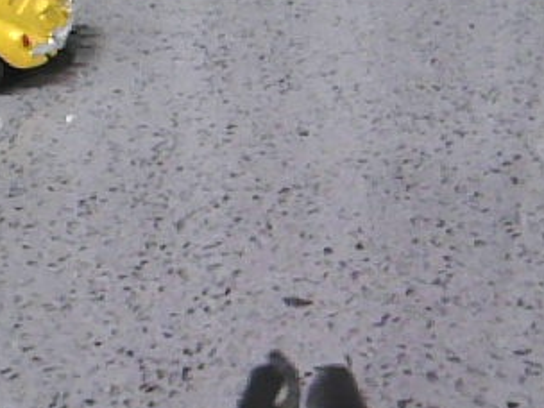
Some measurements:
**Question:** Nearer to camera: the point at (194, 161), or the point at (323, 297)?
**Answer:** point at (323, 297)

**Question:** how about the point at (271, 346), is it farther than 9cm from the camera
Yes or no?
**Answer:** Yes.

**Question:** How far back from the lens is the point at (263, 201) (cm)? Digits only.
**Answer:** 21.9

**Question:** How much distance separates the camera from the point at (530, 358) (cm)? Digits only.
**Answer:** 17.6

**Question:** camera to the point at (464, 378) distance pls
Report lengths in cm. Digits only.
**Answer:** 17.2

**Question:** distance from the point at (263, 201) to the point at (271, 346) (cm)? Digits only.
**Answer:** 4.8

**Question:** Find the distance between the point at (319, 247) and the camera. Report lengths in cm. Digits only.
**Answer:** 20.5

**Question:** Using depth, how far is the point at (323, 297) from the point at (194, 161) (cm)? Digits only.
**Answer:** 6.2

